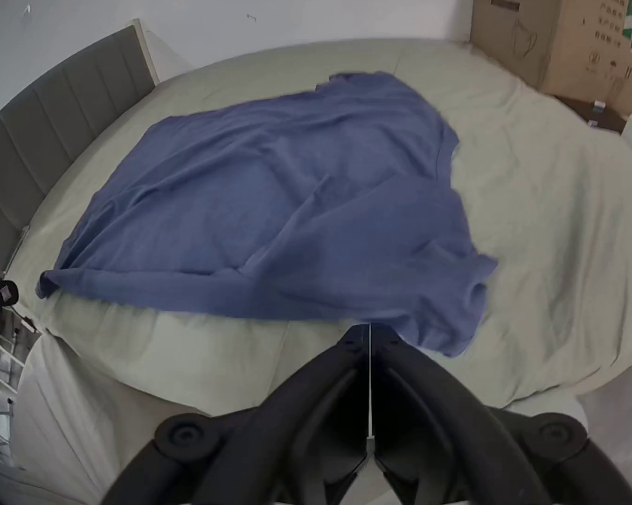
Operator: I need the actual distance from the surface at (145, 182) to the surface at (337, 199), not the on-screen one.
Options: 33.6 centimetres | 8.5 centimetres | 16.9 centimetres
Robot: 33.6 centimetres
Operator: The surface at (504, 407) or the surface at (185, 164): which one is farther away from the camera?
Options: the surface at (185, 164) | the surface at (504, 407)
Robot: the surface at (185, 164)
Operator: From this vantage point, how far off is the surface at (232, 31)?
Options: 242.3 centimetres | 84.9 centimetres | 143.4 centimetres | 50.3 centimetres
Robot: 84.9 centimetres
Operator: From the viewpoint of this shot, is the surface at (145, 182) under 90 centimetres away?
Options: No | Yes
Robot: Yes
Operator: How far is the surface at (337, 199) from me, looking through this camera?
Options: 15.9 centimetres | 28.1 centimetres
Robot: 28.1 centimetres
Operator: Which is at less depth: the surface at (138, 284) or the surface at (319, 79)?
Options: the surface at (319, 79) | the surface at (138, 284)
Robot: the surface at (138, 284)
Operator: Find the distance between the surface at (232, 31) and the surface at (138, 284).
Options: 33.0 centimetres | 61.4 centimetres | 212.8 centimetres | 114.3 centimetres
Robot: 114.3 centimetres
